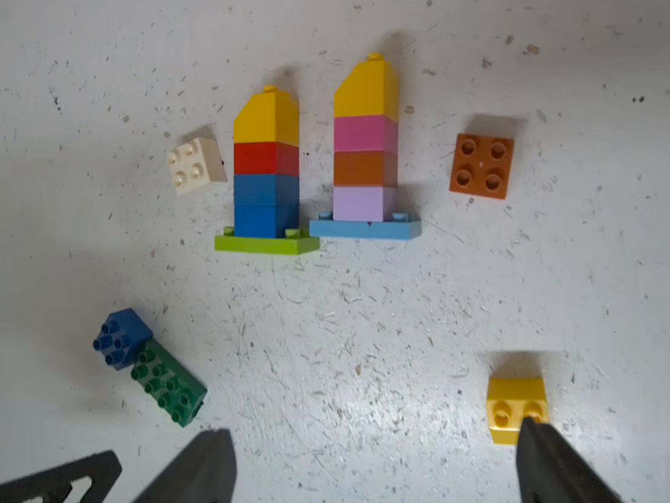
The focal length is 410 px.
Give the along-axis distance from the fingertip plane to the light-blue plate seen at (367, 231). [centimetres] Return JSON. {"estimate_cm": 14.8}
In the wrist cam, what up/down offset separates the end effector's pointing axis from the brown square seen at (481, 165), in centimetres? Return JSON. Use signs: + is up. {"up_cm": 1.2}
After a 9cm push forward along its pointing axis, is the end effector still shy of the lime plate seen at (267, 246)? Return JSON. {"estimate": true}
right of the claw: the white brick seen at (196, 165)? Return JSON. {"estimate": false}
